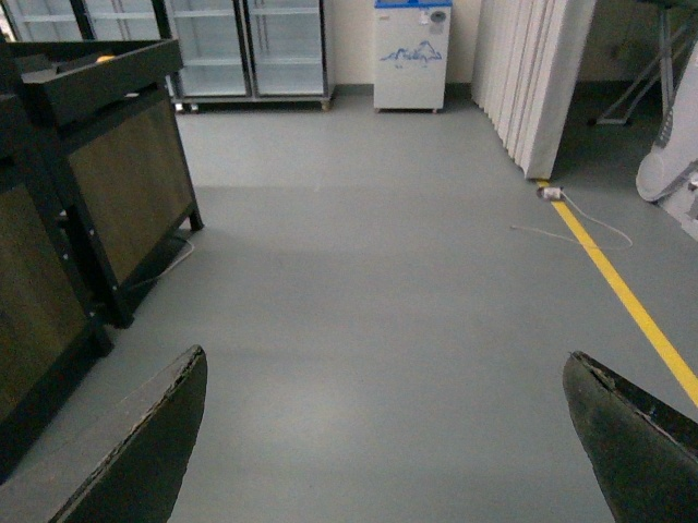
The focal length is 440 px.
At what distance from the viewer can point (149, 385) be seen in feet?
0.27

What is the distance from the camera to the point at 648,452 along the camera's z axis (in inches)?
2.96

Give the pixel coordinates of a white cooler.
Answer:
(413,56)

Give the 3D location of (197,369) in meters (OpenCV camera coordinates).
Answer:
(-0.033, 0.022, 0.093)

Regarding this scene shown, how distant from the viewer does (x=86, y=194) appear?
1.14 meters

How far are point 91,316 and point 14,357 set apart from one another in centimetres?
24.3

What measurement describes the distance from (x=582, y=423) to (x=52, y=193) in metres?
1.21

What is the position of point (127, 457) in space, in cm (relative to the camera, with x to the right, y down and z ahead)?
(-3.6, 3.1, 6.9)

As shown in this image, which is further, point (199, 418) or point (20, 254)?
point (20, 254)

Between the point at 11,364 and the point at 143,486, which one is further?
the point at 11,364

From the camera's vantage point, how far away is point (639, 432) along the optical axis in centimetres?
7.7

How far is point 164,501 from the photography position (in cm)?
8.2

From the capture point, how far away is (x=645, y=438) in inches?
2.98

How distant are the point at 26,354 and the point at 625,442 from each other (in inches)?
45.33

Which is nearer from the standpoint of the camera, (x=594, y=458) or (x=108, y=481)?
(x=108, y=481)

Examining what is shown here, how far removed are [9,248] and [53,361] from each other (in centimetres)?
28.3

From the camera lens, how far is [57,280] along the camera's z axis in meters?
1.03

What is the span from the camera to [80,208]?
3.613 ft
